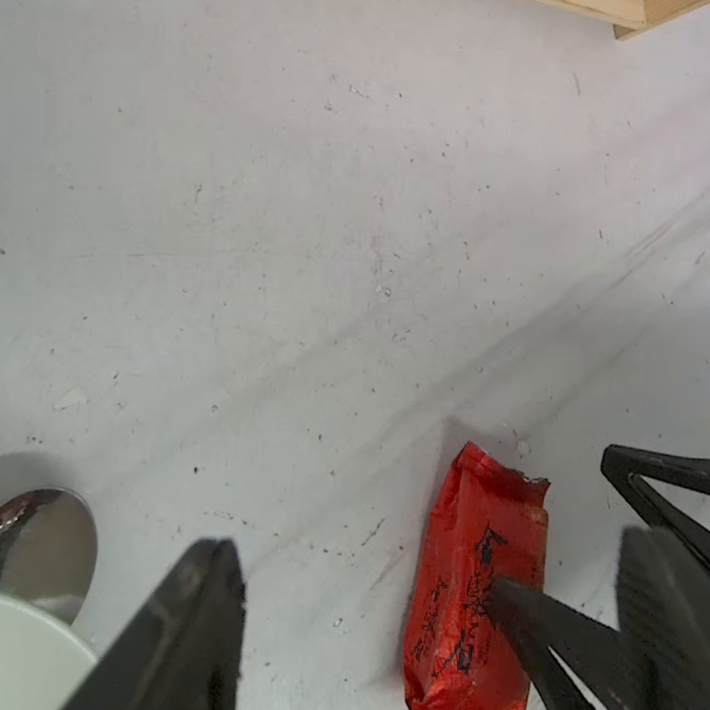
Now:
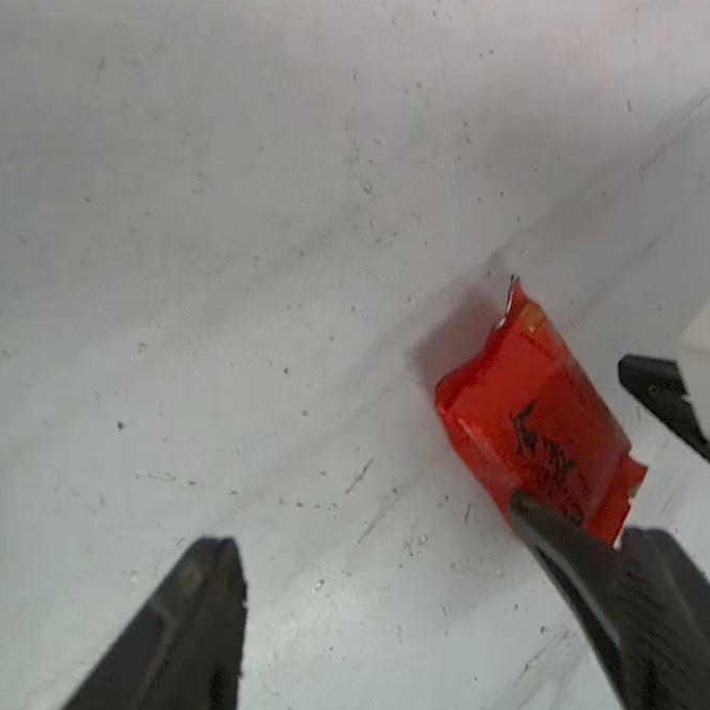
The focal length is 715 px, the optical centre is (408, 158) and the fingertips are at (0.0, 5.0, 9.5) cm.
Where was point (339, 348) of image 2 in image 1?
[361, 422]
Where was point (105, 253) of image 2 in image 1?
[193, 332]
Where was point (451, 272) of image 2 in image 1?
[451, 365]
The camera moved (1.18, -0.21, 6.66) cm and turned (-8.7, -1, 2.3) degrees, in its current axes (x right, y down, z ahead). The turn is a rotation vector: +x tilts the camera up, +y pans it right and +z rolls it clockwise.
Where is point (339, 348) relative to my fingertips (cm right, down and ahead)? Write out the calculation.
In image 1: (361, 422)
Lens distortion: small
Corrected for the turn = (361, 422) rotated by (8.7, 1, -2.3) degrees = (383, 306)
Shift in x = 383 - 339 = 44 px
Pixels from centre = 383 - 408 = -25 px
Depth = (focal length · move right - pixels from centre · move ahead) / shift = (715 · 1.18 - (-25) · 6.66) / 44 = (843.7 - (-166.5)) / 44 = 1010.2 / 44 = 23.0 cm
Right of the camera ≈ -2.2 cm
Down from the camera ≈ 5.8 cm
Offset = (right, down, depth) - fingertips = (-2.2, 5.8, 23.0) - (0.0, 5.0, 9.5) = (-2.2, 0.8, 13.5) cm
Would the fingertips close on that exact spot? no
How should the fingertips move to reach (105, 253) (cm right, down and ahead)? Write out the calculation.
In image 1: (193, 332)
Lens distortion: small
Corrected for the turn = (193, 332) rotated by (8.7, 1, -2.3) degrees = (217, 228)
Shift in x = 217 - 105 = 112 px
Pixels from centre = 217 - 408 = -191 px
Depth = (focal length · move right - pixels from centre · move ahead) / shift = (715 · 1.18 - (-191) · 6.66) / 112 = (843.7 - (-1272.06)) / 112 = 2115.76 / 112 = 18.9 cm
Right of the camera = (x - centre x) · depth / focal length = (105 - 408) · 18.9 / 715 = -8.0 cm
Down from the camera = (y - centre y) · depth / focal length = (253 - 158) · 18.9 / 715 = 2.5 cm
Offset = (right, down, depth) - fingertips = (-8.0, 2.5, 18.9) - (0.0, 5.0, 9.5) = (-8.0, -2.5, 9.4) cm
Would the fingertips close on that exact spot? no
